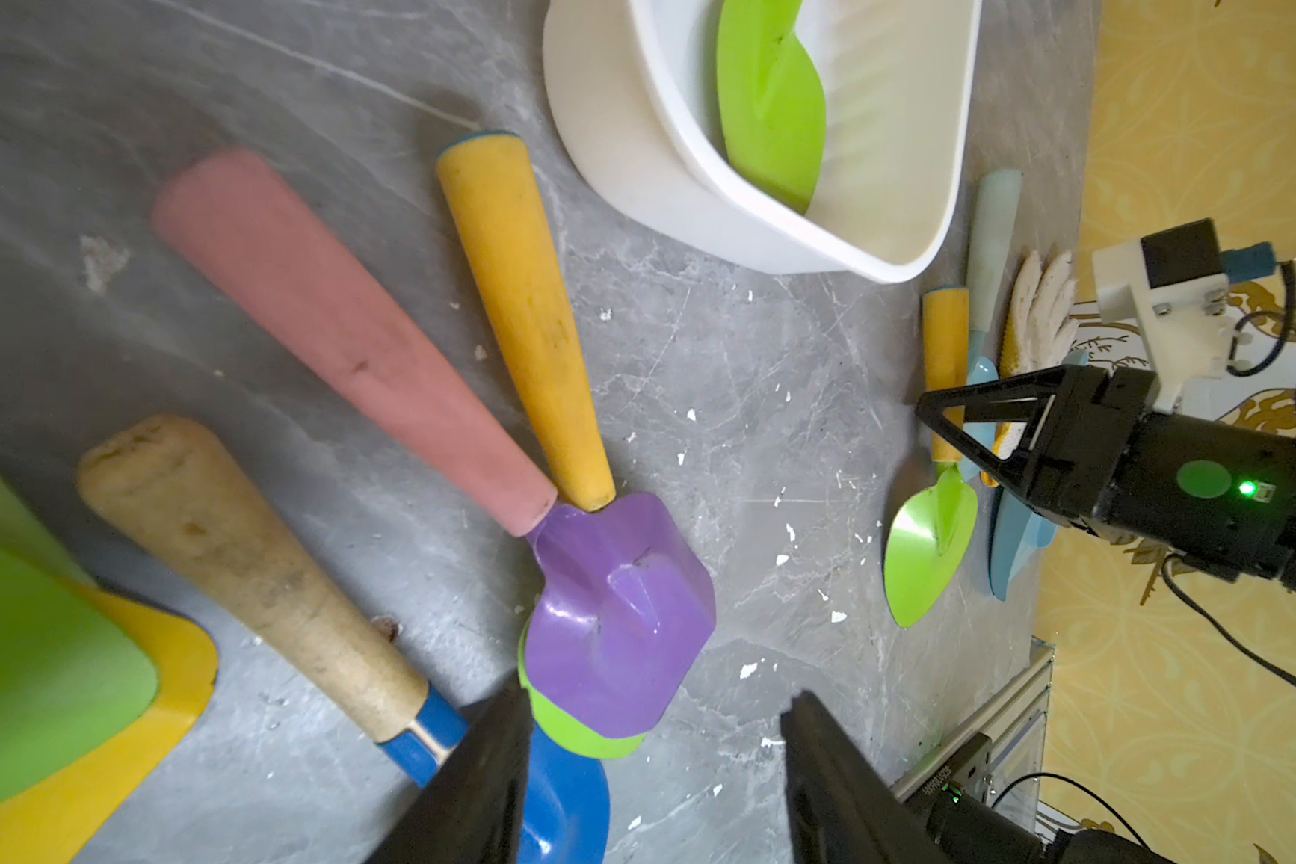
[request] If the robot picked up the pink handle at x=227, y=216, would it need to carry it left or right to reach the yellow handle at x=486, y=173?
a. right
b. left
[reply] a
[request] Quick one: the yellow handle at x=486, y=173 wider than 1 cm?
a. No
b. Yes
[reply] b
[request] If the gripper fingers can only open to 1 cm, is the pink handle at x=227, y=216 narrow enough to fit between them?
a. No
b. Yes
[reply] a
